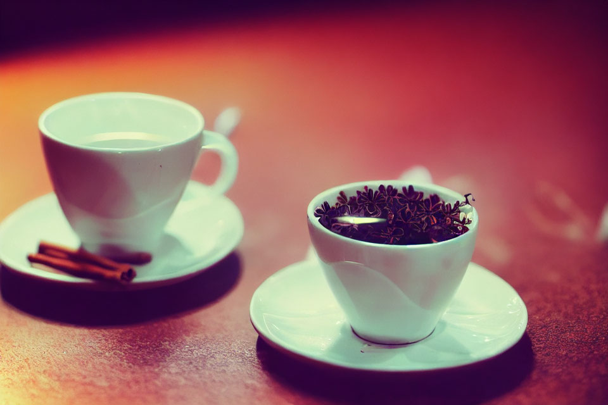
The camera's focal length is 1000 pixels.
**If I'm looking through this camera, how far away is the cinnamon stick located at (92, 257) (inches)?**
22.2 inches

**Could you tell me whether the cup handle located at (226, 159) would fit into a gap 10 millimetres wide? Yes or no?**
no

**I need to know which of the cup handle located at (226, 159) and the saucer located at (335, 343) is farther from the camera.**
the cup handle

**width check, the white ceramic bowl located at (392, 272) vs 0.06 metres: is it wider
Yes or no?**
yes

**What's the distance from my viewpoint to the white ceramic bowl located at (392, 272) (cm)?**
47.7 centimetres

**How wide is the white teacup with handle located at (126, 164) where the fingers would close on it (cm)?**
9.1 centimetres

